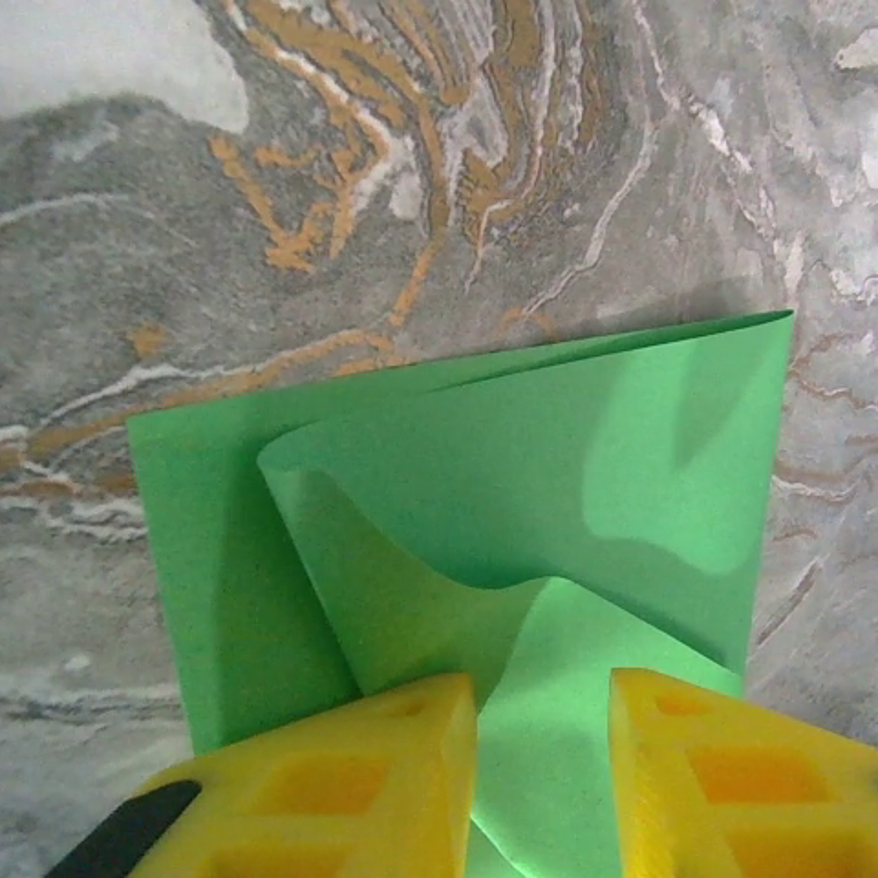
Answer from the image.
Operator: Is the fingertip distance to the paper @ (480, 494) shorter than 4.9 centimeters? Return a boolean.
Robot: True
